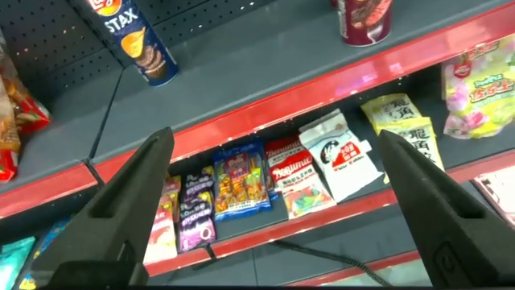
**Confirm or deny: the snack bags is wider than 80 mm.
1. No
2. Yes**
2. Yes

**Camera-to-snack bags range?
1. 376 mm
2. 776 mm**
2. 776 mm

